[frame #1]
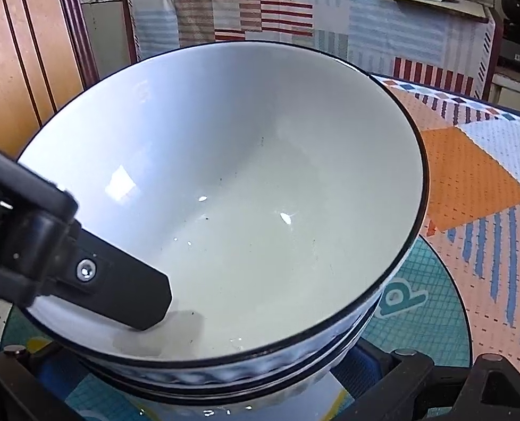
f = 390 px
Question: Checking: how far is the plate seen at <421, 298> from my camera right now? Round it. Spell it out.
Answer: Seven inches

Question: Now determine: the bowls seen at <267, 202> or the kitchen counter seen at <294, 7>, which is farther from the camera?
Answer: The kitchen counter

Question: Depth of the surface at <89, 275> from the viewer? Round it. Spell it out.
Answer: Three inches

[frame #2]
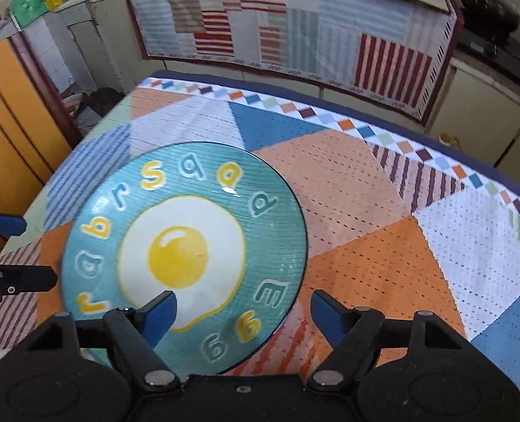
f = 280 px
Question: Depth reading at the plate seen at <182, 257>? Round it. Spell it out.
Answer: Nine inches

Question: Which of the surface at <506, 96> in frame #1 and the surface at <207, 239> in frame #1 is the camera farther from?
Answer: The surface at <506, 96> in frame #1

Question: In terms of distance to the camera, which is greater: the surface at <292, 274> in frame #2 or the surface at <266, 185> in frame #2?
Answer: The surface at <266, 185> in frame #2

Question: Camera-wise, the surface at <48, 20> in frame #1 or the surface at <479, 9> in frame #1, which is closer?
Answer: The surface at <48, 20> in frame #1

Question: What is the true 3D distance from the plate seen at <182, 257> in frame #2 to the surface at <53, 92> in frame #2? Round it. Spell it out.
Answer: Sixteen inches

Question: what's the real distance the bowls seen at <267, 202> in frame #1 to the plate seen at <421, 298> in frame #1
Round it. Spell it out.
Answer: Three inches

